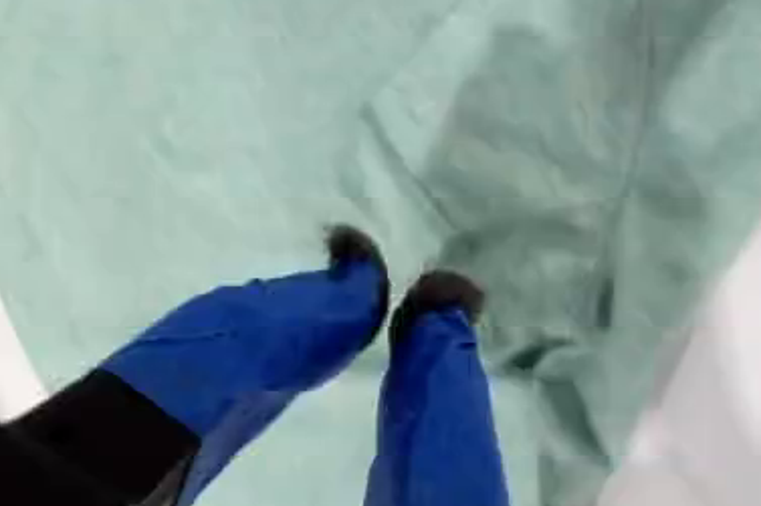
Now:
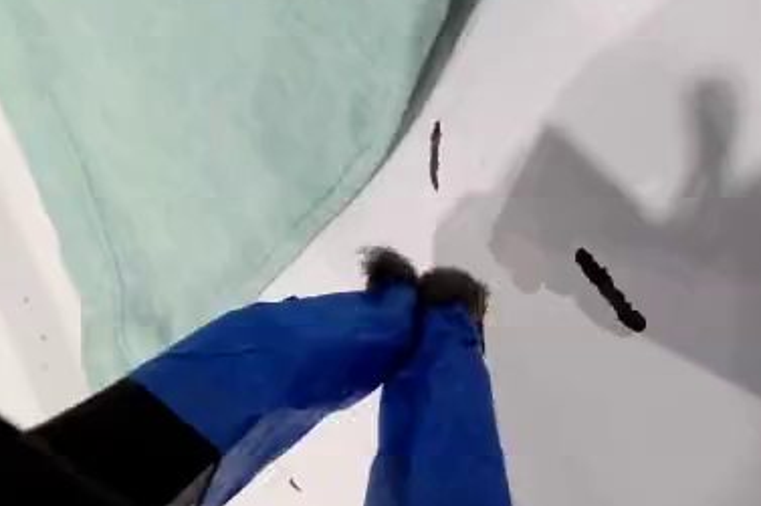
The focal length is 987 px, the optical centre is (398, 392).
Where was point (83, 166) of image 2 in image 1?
[260, 485]
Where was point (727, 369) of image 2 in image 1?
out of view
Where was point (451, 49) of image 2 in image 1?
out of view
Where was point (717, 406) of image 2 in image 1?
out of view
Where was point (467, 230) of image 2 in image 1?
out of view
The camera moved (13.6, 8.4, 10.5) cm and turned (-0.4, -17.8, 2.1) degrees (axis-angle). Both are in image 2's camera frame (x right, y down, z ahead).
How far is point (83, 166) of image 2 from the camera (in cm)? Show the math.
Match in image 1: (260, 485)
Lens distortion: small
Corrected for the turn = (260, 485) rotated by (0.4, 17.8, -2.1) degrees = (573, 478)
Disparity in x = 573 − 83 = 490 px
Pixels from centre = 573 − 398 = 175 px
Depth = (focal length × move right − pixels from centre × move ahead) / disparity = (987 × 13.6 − 175 × 10.5) / 490 = (13423.2 − 1837.5) / 490 = 11585.7 / 490 = 23.6 cm
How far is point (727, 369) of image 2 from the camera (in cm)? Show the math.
Match in image 1: out of view, so can't triangulate
Depth ≈ 13.2 cm
